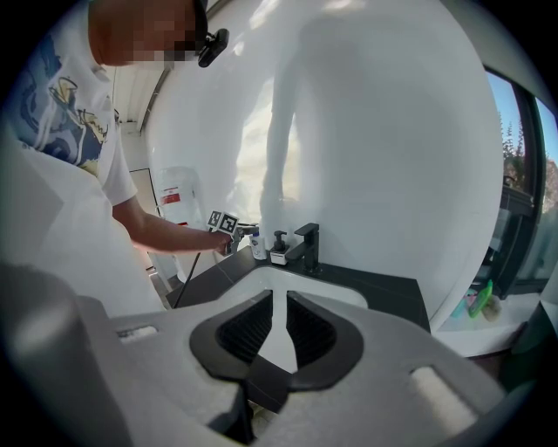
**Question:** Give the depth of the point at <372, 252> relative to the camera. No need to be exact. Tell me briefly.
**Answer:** The camera is 40 centimetres from the point at <372, 252>.

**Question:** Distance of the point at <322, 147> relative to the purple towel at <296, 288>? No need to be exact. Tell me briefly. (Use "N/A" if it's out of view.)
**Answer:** N/A

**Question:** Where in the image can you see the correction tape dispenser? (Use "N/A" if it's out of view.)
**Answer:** N/A

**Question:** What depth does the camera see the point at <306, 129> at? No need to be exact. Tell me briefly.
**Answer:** I'd say 40 centimetres.

